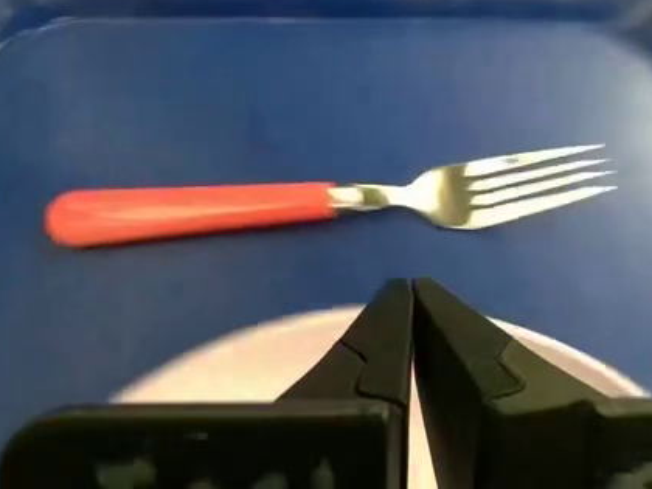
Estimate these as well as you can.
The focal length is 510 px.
Estimate the straight-line distance from the gripper tips to the pink-handled silver-tined fork @ (x=325, y=202).

Approx. 84 millimetres.

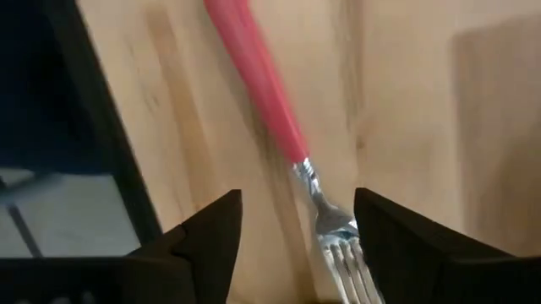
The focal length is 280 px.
Estimate the straight-line distance from the gripper tips to the fork @ (x=264, y=84).

Approx. 56 millimetres.

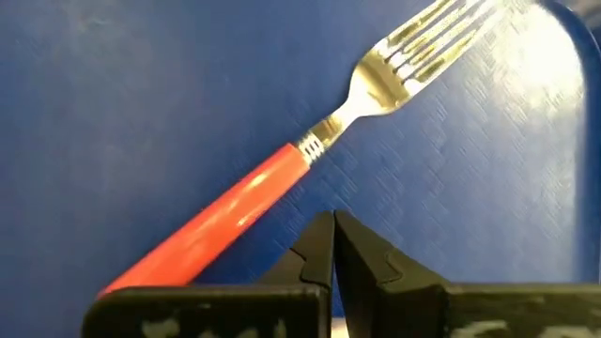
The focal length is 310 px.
Estimate the straight-line distance from the gripper tips to the fork @ (x=246, y=208).

Approx. 32 millimetres.

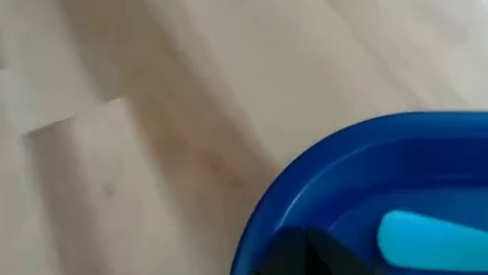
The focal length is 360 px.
Estimate the straight-line distance from the gripper tips to the teal-handled spoon.

Approx. 57 millimetres.

